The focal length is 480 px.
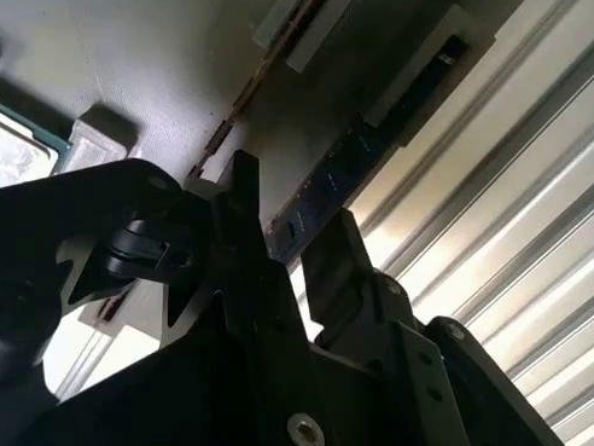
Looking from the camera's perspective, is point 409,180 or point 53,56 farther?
point 409,180

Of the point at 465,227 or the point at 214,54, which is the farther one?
the point at 465,227

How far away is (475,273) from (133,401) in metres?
0.16

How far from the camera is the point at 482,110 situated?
159 mm

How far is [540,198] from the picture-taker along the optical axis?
0.577 feet

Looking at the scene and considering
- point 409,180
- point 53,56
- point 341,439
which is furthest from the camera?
point 409,180

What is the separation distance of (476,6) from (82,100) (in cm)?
11.9

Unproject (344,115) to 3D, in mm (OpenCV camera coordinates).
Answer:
(15, -33, 149)

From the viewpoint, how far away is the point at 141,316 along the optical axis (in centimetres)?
18.3

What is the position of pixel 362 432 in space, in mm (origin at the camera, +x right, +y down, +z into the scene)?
(10, 32, 75)

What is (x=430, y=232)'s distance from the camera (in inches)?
7.10

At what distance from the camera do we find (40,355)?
2.64 inches

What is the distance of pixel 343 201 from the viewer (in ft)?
0.46

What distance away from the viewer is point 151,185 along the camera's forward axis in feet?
0.34

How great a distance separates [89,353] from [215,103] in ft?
0.42

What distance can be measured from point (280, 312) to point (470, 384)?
45mm

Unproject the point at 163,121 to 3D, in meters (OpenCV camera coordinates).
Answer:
(-0.042, -0.032, 0.146)

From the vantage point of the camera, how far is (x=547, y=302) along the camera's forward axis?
19.9 centimetres

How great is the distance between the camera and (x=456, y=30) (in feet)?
0.39

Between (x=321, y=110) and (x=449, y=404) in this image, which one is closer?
(x=449, y=404)

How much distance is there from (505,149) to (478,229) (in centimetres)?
3.1

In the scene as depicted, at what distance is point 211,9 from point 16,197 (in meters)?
0.08

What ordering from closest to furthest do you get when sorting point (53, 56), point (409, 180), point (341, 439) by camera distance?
point (341, 439) → point (53, 56) → point (409, 180)
